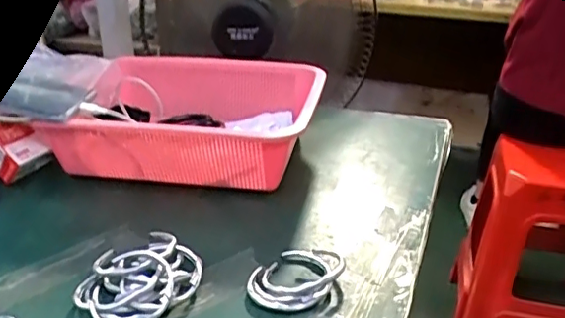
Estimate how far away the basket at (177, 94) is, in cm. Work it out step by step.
Edge pixels: (31, 124), (295, 145)
Physical span: about 29.7 cm
Span in pixels = sqrt((295 - 31)^2 + (145 - 124)^2) = 265 px
Focal length: about 560 px
Depth = focal length * physical span / span in pixels = 560 * 29.7 / 265 = 62.8 cm
